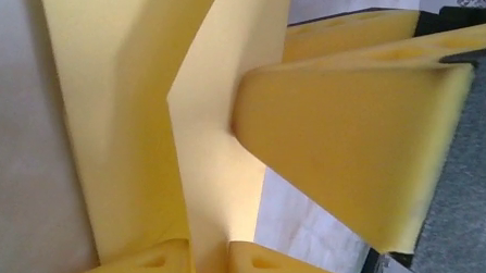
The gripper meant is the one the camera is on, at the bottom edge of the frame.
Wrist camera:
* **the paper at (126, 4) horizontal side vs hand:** left
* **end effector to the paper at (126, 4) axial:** 0.4 inches
